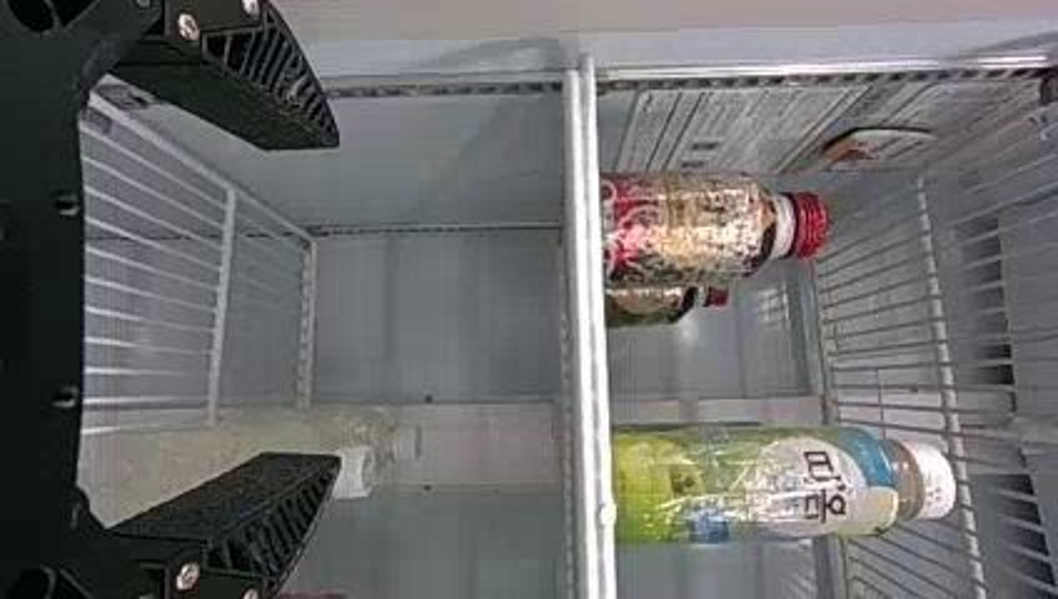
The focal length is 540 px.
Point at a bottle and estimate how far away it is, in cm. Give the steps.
Position in the image: (722, 482)
Edges: (783, 428), (783, 537)
Span in the image = 537 - 428 = 109 px
Real span ≈ 5.3 cm
Depth = focal length × real span / span in the image = 540 × 5.3 / 109 = 26.3 cm
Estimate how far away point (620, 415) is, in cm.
57.7
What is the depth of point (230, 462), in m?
0.298
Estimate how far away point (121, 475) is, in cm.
29.8
